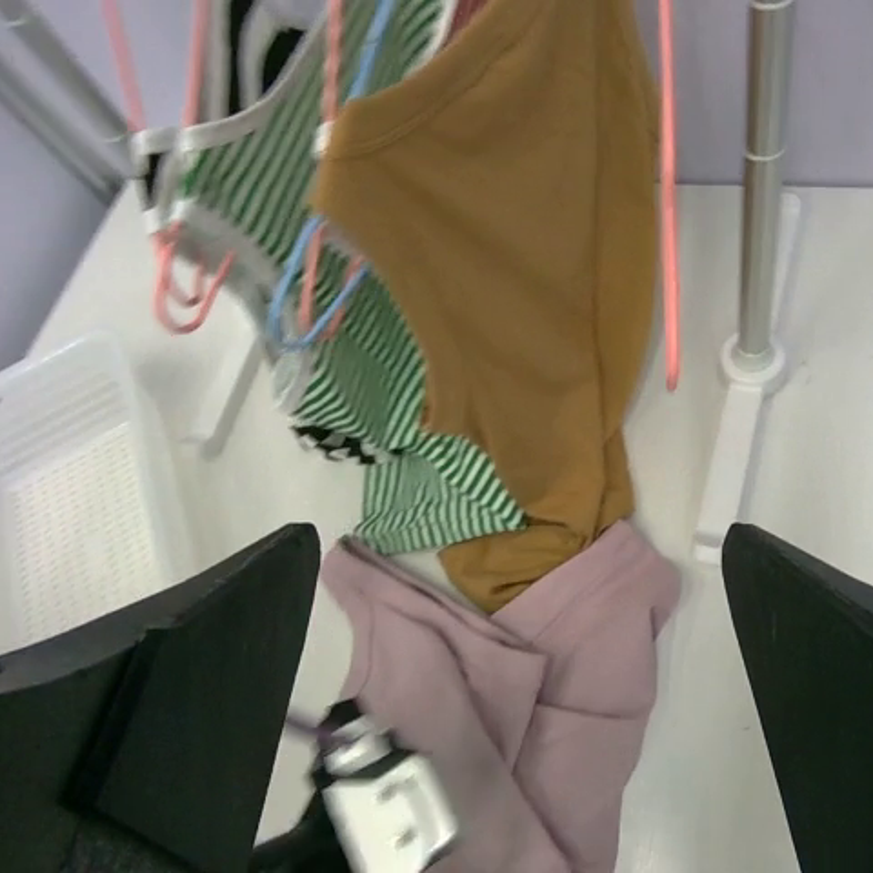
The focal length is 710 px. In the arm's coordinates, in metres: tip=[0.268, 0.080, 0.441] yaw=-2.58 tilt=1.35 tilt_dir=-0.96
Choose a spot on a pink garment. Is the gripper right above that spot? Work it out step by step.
Pink garment: pixel (526, 701)
Spot straight below the gripper: (655, 730)
Gap right in the image ≈ -0.089 m
Gap up in the image ≈ 0.020 m
Image right, in the arm's axes = (cos(yaw), sin(yaw)) = (cos(-2.58), sin(-2.58)) = (-0.846, -0.533)
Image up, in the arm's axes = (-sin(yaw), cos(yaw)) = (0.533, -0.846)
Move = gap right × image right + gap up × image up = -0.089 × (-0.846, -0.533) + 0.020 × (0.533, -0.846) = (0.086, 0.031) m
Target = tip + move = (0.268, 0.080) + (0.086, 0.031) = (0.354, 0.111) m
Length of the move = √(0.086² + 0.031²) = 0.091 m
Lined up (within 0.02 m)? 0.091 ≥ 0.02, so no
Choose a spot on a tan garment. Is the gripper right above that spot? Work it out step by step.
Tan garment: pixel (490, 180)
Spot straight below the gripper: (655, 730)
Gap right in the image ≈ -0.051 m
Gap up in the image ≈ 0.270 m
Image right, in the arm's axes = (cos(yaw), sin(yaw)) = (cos(-2.58), sin(-2.58)) = (-0.846, -0.533)
Image up, in the arm's axes = (-sin(yaw), cos(yaw)) = (0.533, -0.846)
Move = gap right × image right + gap up × image up = -0.051 × (-0.846, -0.533) + 0.270 × (0.533, -0.846) = (0.187, -0.201) m
Target = tip + move = (0.268, 0.080) + (0.187, -0.201) = (0.455, -0.121) m
Length of the move = √(0.187² + (-0.201)²) = 0.275 m
Lined up (within 0.02 m)? 0.275 ≥ 0.02, so no
